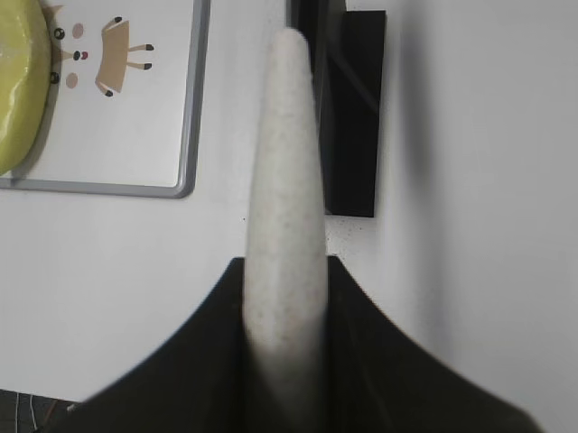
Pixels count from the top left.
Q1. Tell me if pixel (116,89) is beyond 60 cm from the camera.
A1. no

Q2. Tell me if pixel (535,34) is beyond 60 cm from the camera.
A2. no

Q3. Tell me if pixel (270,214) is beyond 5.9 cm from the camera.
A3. yes

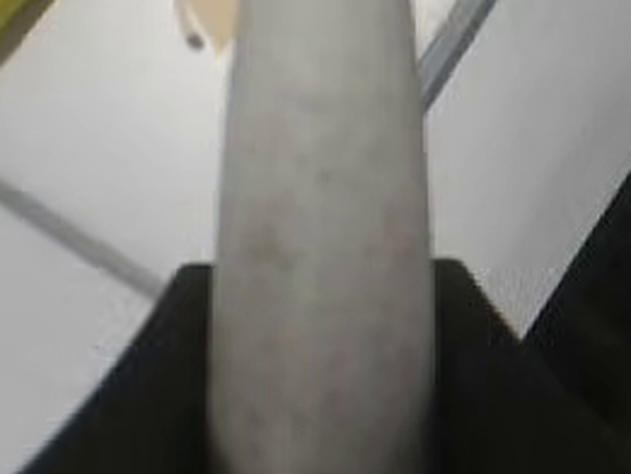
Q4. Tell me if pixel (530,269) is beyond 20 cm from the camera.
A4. yes

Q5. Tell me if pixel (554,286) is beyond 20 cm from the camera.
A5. yes

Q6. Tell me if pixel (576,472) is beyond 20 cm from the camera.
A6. no

